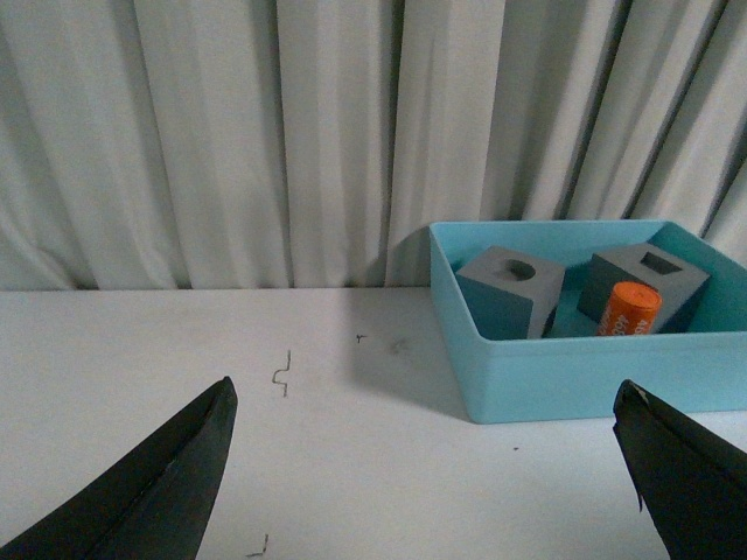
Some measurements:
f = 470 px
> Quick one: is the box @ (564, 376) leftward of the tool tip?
no
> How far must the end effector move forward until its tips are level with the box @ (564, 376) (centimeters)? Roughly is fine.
roughly 23 cm
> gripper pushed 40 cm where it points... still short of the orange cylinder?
no
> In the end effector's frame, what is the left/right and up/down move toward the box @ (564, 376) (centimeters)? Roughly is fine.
right: 15 cm / down: 19 cm
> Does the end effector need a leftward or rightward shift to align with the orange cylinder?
right
